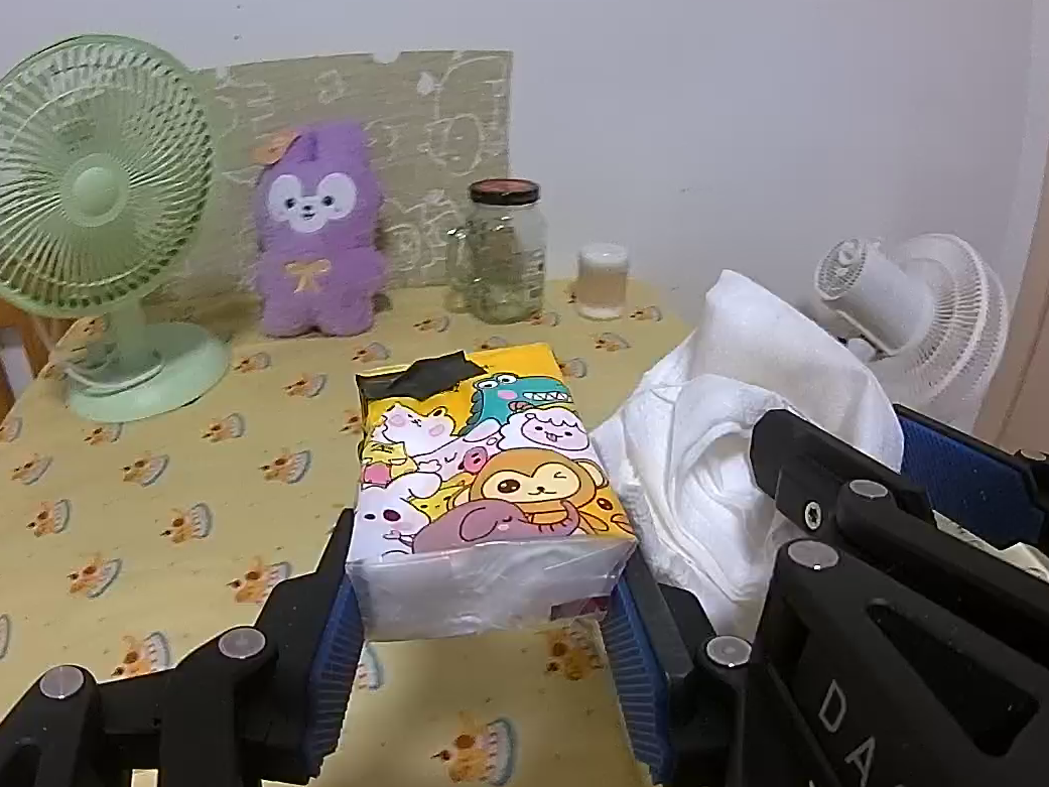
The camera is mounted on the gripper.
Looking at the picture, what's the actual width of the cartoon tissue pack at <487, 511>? 0.045 m
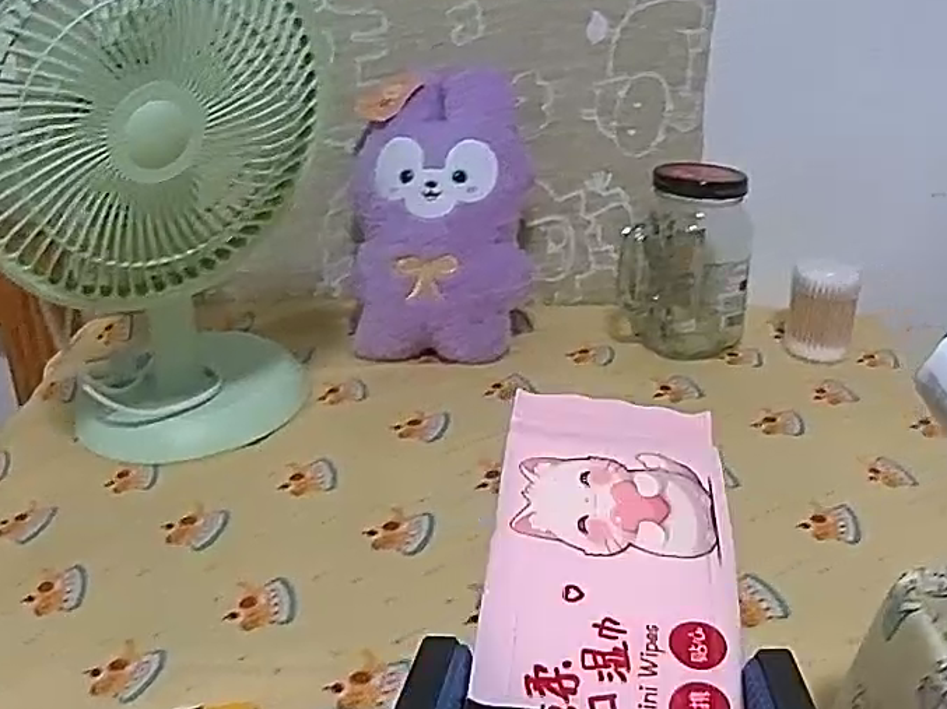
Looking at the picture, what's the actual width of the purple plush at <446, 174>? 0.123 m
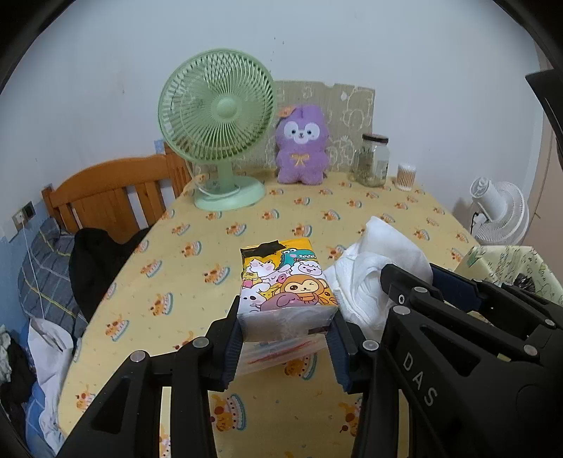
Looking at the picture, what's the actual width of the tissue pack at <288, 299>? 0.046 m
